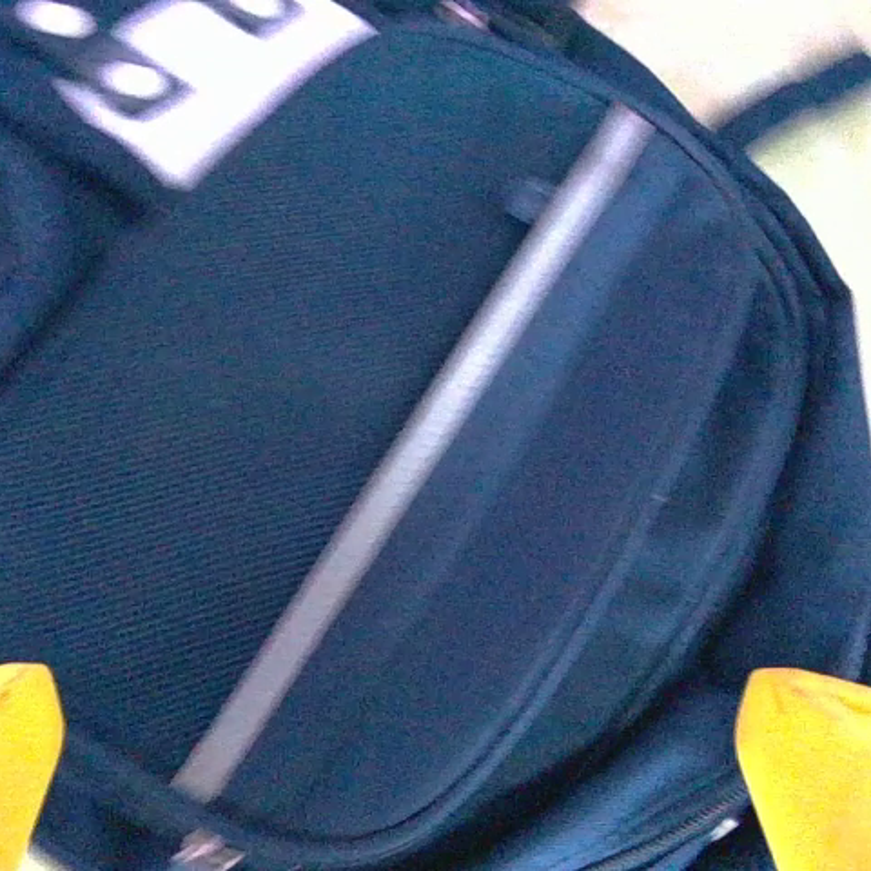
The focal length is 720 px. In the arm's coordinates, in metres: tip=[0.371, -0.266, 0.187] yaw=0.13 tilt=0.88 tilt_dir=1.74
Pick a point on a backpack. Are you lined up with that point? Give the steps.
Backpack: pixel (345, 381)
Where the gripper would land if lowered vertically: (413, 681)
Offset right in the image ≈ -0.018 m
Offset up in the image ≈ 0.076 m
Image right, in the arm's axes = (cos(yaw), sin(yaw)) = (cos(0.13), sin(0.13)) = (0.992, 0.130)
Image up, in the arm's axes = (-sin(yaw), cos(yaw)) = (-0.130, 0.992)
Move = offset right * image right + offset up * image up = -0.018 * (0.992, 0.130) + 0.076 * (-0.130, 0.992) = (-0.028, 0.073) m
Target = tip + move = (0.371, -0.266) + (-0.028, 0.073) = (0.343, -0.193) m
Length of the move = sqrt((-0.028)^2 + 0.073^2) = 0.078 m
Lined up (within 0.02 m)? 0.078 >= 0.02, so no
